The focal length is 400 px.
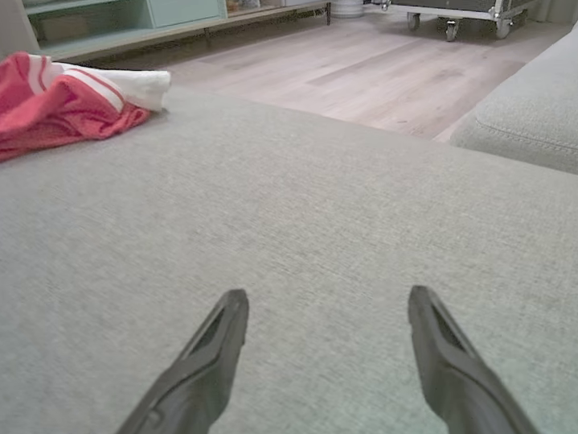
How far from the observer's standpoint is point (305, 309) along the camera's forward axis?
178 millimetres

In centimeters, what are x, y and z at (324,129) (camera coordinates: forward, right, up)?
(37.6, 3.3, 7.9)

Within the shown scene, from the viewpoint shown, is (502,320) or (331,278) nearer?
(502,320)

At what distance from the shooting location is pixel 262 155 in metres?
0.324

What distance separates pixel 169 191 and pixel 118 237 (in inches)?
2.15

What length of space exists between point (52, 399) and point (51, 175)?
0.215 m

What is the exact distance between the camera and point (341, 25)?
2977 mm

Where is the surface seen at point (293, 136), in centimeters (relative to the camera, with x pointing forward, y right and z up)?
(36.2, 0.4, 7.0)

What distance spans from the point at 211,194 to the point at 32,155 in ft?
0.633

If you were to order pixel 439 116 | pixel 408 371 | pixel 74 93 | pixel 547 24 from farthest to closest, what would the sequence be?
pixel 547 24 → pixel 439 116 → pixel 74 93 → pixel 408 371

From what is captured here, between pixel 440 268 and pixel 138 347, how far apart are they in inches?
5.73

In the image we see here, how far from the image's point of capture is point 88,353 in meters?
0.174

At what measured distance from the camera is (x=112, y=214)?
0.869 ft

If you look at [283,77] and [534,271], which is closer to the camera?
[534,271]

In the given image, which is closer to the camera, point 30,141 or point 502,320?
point 502,320

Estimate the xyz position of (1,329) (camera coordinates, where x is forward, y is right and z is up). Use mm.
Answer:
(194, -138, -54)

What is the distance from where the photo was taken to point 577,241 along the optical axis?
0.204 m

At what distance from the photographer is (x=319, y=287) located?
0.616 ft

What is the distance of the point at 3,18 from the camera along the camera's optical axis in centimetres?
179.7

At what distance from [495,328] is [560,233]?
0.092 meters

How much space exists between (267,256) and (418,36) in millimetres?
2731

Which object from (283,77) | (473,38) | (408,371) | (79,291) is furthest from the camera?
(473,38)

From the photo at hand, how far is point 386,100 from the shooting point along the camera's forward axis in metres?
1.617
